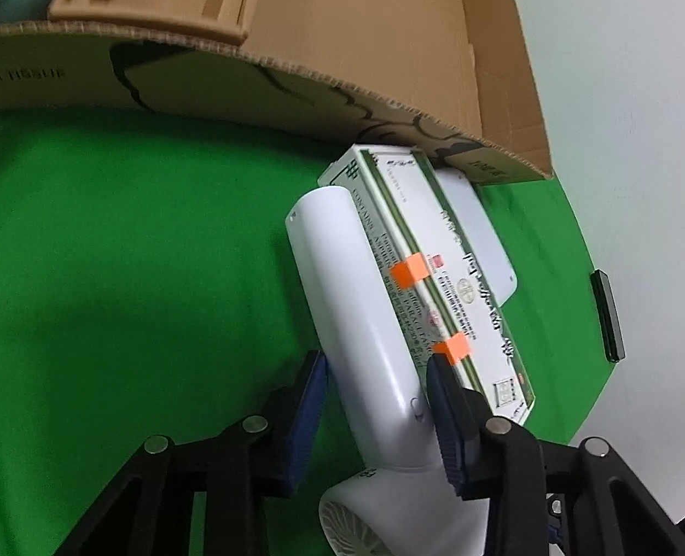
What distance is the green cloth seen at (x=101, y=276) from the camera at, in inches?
4.0 in.
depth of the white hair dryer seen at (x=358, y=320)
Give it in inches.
4.4 in.
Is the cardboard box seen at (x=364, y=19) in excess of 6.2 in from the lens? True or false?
True.
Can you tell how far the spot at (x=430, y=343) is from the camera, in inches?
5.4 in.
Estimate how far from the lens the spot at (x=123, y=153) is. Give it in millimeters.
119 mm.
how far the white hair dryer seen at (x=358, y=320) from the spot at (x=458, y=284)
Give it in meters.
0.073 m.
